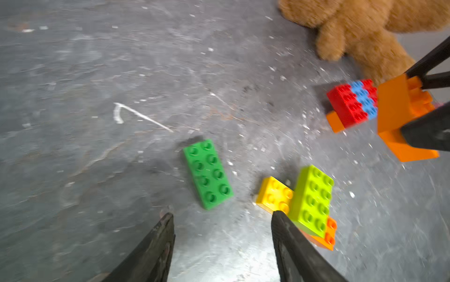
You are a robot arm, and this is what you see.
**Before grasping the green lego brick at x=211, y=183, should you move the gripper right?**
No

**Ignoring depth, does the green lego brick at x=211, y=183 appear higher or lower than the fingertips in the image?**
Higher

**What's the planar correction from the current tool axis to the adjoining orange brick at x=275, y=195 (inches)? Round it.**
2 inches right, 2 inches down

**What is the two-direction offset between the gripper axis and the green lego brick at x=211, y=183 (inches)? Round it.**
1 inch left, 1 inch down

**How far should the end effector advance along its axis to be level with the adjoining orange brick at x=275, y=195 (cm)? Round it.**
7 centimetres

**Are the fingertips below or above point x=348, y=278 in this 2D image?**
Above

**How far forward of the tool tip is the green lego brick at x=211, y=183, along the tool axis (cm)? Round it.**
6 centimetres

